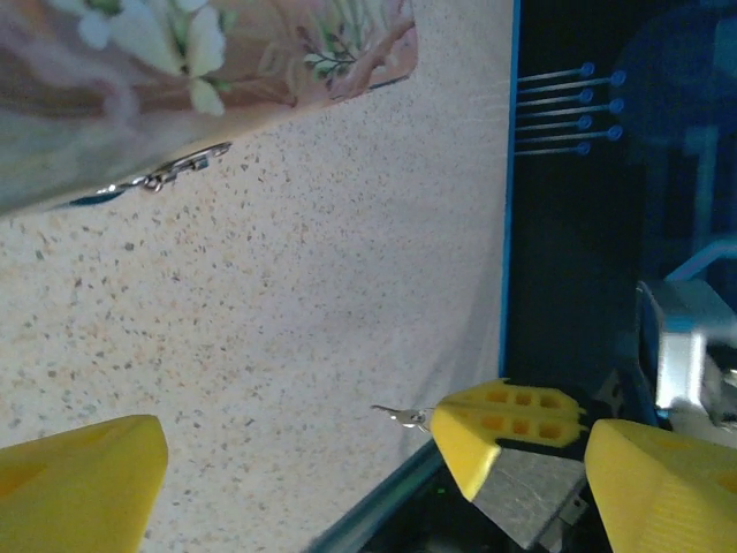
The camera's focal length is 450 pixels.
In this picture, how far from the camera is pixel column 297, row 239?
Roughly 0.26m
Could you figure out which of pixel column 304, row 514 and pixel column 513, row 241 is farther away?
Pixel column 513, row 241
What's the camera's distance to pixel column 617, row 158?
Roughly 0.61m
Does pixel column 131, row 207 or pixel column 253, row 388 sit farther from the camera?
Pixel column 253, row 388
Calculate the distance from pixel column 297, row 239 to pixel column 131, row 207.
Roughly 0.10m
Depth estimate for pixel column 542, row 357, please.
Roughly 0.67m
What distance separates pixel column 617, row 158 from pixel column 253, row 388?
Roughly 0.60m
